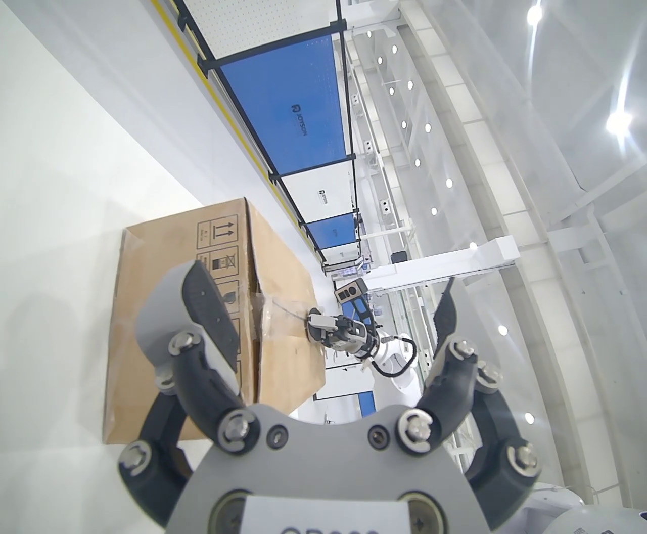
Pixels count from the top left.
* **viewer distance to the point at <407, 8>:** 528.2 centimetres
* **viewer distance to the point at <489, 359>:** 8.1 centimetres
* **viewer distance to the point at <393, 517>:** 4.3 centimetres
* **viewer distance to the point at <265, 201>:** 272.4 centimetres
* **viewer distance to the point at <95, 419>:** 20.9 centimetres
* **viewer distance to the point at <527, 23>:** 314.1 centimetres
